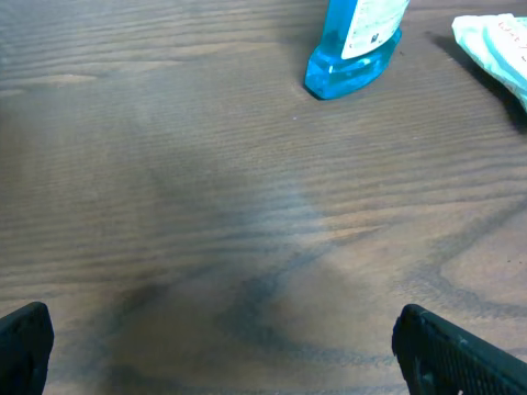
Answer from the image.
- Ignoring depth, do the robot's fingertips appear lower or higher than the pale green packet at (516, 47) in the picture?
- The robot's fingertips are lower in the picture.
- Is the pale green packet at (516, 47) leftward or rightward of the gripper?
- Right!
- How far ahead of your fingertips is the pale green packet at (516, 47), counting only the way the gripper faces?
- 19.7 cm along the approach axis.
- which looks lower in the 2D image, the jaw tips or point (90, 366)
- In the 2D image, point (90, 366) appears lower than the jaw tips.
